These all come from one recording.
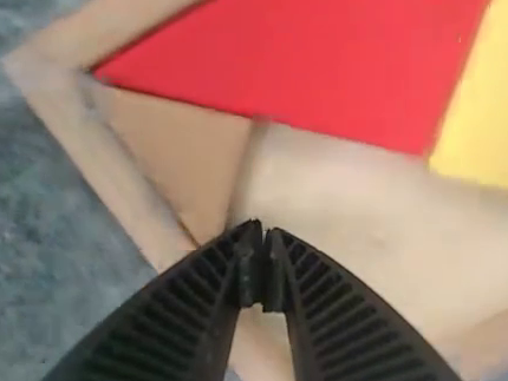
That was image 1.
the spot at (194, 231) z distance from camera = 13.0 centimeters
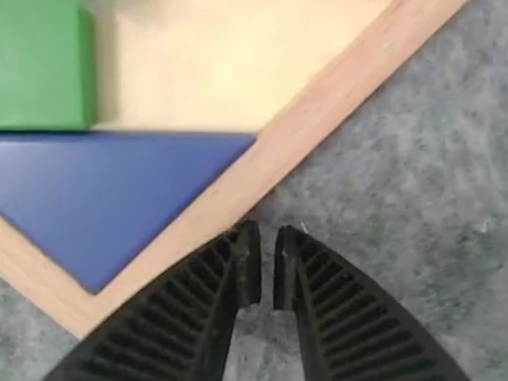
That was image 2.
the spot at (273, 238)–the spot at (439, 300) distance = 4.5 centimeters
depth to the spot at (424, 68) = 11.8 centimeters
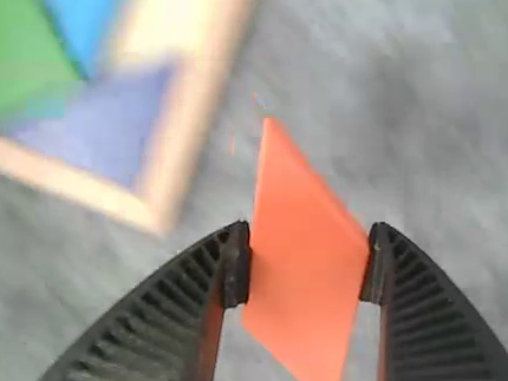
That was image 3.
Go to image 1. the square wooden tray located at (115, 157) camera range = 12.2 centimeters
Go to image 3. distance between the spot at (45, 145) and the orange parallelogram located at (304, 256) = 9.5 centimeters
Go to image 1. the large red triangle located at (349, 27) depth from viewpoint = 11.0 centimeters
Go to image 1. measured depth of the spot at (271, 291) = 11.5 centimeters
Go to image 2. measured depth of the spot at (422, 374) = 8.3 centimeters
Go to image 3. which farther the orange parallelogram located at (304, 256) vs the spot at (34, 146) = the spot at (34, 146)
